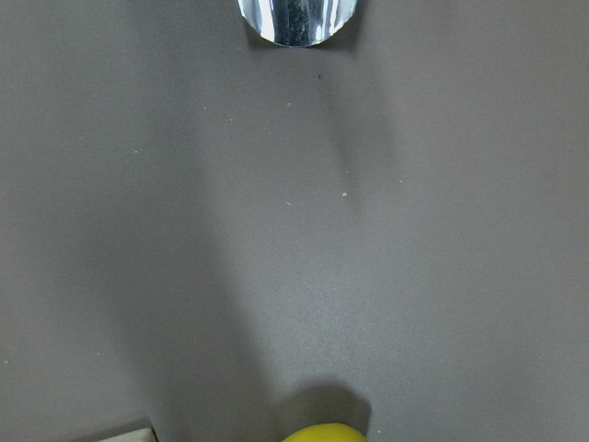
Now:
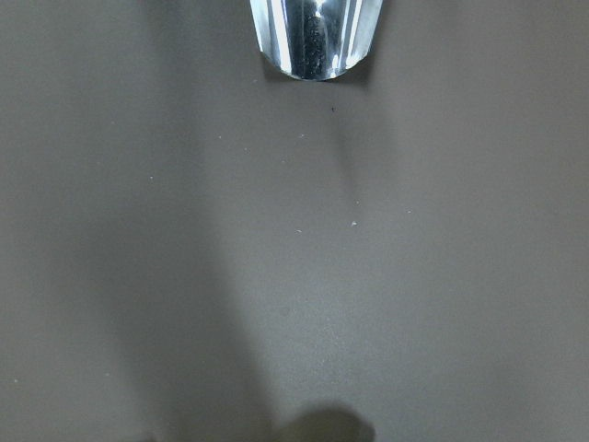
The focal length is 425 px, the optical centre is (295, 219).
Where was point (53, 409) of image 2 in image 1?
[45, 389]
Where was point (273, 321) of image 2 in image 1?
[265, 297]
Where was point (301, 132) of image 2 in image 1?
[287, 101]
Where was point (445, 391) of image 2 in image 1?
[442, 365]
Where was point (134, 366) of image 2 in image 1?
[125, 345]
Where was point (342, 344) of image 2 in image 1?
[336, 319]
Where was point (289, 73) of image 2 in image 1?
[273, 40]
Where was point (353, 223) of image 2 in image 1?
[344, 194]
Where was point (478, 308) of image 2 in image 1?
[474, 279]
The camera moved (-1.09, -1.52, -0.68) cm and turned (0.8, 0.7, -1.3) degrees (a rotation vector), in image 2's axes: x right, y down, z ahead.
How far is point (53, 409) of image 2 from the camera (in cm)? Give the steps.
Same point in image 1: (45, 389)
Lens distortion: small
Without the rotation = (45, 389) rotated by (-0.8, -0.7, 1.3) degrees = (33, 391)
Shift in x = 33 − 53 = -20 px
Pixels from centre = 33 − 295 = -262 px
Depth = (focal length × move right − pixels from centre × move ahead) ÷ shift = (425 × (-1.09) − (-262) × (-0.68)) ÷ (-20) = (-463.25 − 178.16) ÷ (-20) = -641.41 ÷ (-20) = 32.1 cm
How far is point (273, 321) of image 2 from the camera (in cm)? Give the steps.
Same point in image 1: (265, 297)
Lens distortion: small
Without the rotation = (265, 297) rotated by (-0.8, -0.7, 1.3) degrees = (258, 302)
Shift in y = 302 − 321 = -19 px
Pixels from centre = 302 − 219 = 83 px
Depth = (focal length × move down − pixels from centre × move ahead) ÷ shift = (425 × (-1.52) − 83 × (-0.68)) ÷ (-19) = (-646 − (-56.44)) ÷ (-19) = -589.56 ÷ (-19) = 31.0 cm
